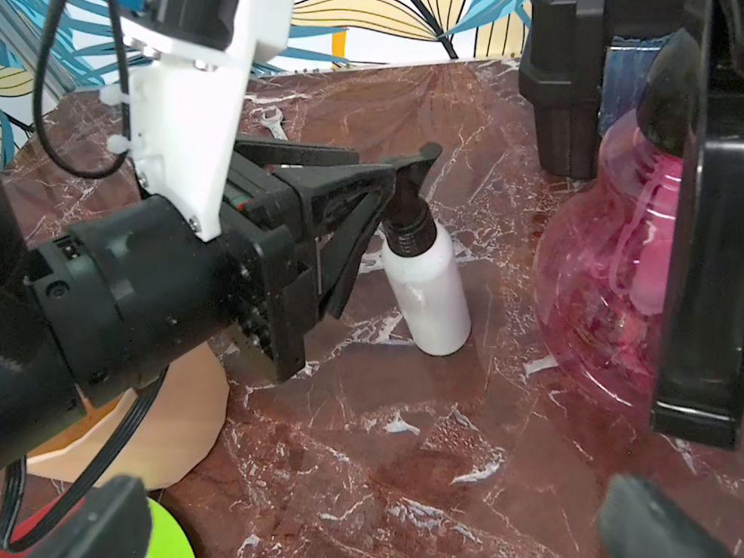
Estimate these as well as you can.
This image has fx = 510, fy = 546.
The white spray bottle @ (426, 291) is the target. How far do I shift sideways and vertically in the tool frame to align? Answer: right 3.2 centimeters, down 10.2 centimeters
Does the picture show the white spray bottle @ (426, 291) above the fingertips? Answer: yes
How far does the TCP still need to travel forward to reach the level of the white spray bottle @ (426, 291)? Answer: 21.0 centimeters
